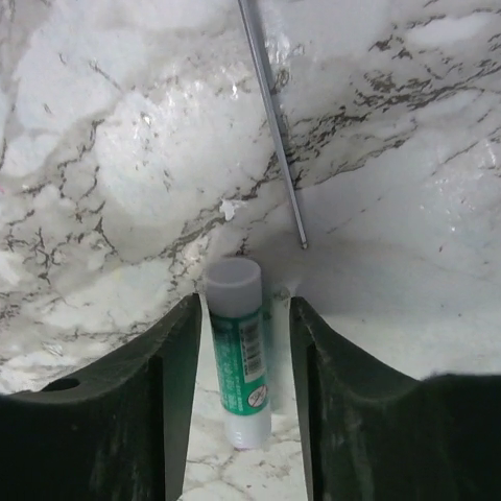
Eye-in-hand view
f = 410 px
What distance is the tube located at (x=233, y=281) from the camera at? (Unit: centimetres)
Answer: 14 centimetres
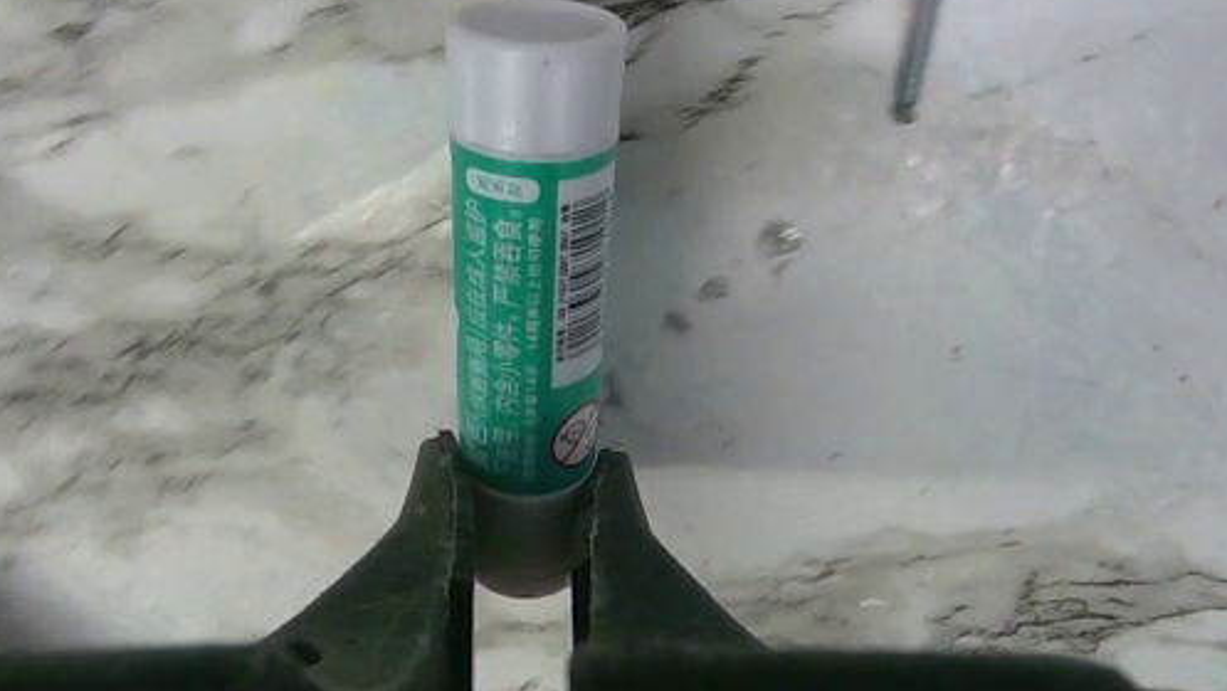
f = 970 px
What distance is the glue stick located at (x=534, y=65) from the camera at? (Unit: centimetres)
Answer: 10 centimetres
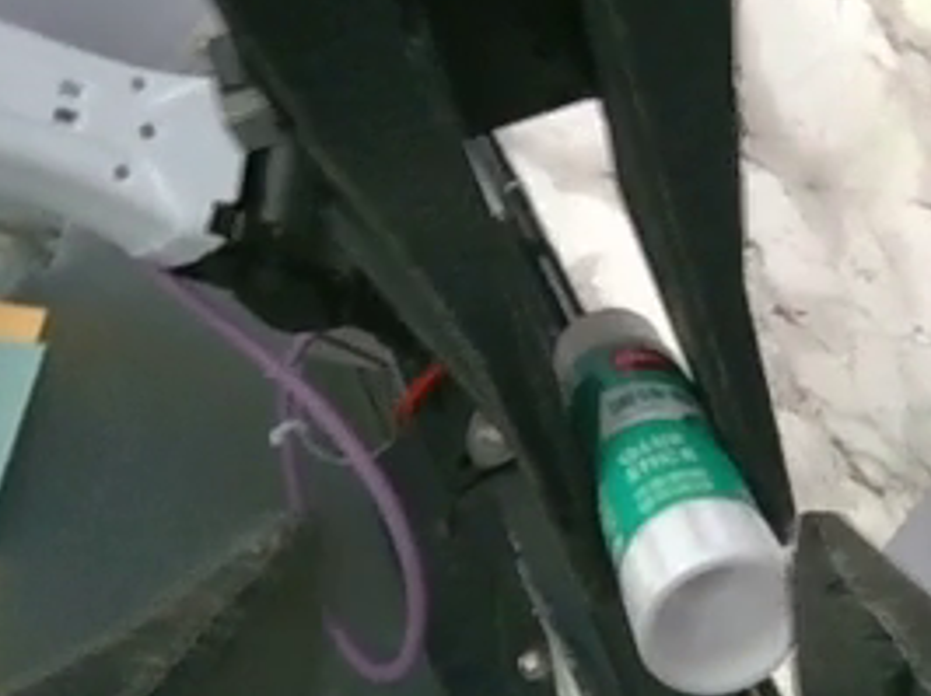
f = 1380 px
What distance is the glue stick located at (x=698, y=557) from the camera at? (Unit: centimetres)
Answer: 15 centimetres
